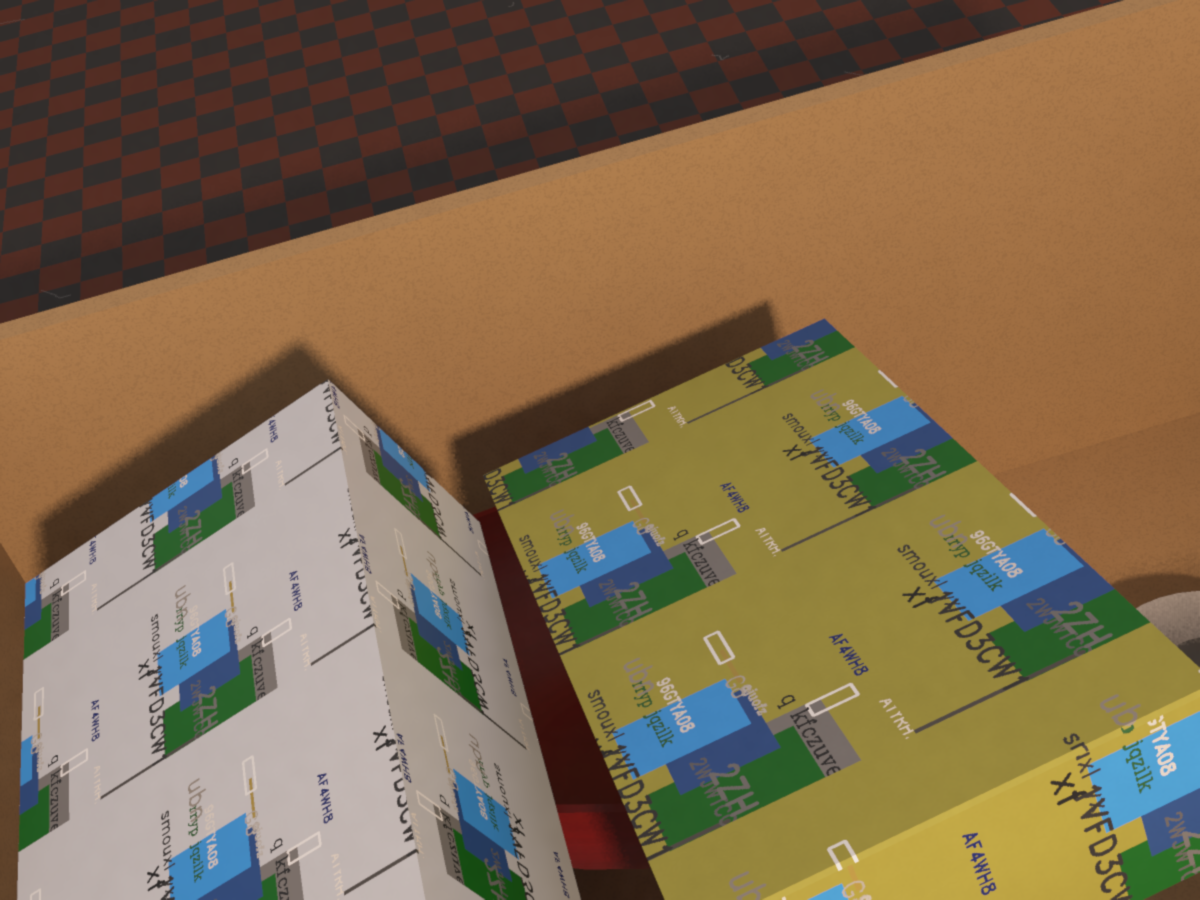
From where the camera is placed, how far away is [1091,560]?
0.542 m

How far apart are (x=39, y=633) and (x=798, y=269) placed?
0.239 meters

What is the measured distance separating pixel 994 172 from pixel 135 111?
52.1cm

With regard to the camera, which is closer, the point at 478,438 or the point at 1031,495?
the point at 478,438

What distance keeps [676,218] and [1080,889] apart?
239 millimetres

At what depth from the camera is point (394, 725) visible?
0.999 feet

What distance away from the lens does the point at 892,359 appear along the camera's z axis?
0.529 metres

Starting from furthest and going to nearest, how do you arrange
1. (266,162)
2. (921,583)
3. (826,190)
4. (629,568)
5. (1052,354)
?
(266,162), (1052,354), (826,190), (629,568), (921,583)

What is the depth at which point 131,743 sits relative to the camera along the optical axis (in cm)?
34.1

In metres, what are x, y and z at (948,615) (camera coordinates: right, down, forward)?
(0.067, 0.032, 0.319)

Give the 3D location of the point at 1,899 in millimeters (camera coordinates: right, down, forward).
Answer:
(-147, 110, 410)

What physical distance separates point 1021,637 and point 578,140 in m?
0.505

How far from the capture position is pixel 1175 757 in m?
0.284

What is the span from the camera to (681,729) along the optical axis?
31.9 cm

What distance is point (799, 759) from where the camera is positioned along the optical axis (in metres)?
0.300

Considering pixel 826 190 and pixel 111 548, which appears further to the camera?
pixel 826 190

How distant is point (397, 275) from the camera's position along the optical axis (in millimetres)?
462

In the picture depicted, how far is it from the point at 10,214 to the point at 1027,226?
20.34 inches

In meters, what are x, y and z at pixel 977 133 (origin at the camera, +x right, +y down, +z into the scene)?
(0.108, -0.091, 0.478)

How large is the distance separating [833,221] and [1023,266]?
0.230ft

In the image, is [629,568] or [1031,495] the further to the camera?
[1031,495]

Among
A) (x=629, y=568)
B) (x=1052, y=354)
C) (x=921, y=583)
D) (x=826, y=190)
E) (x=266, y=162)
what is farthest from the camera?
(x=266, y=162)

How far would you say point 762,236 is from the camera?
0.484 meters
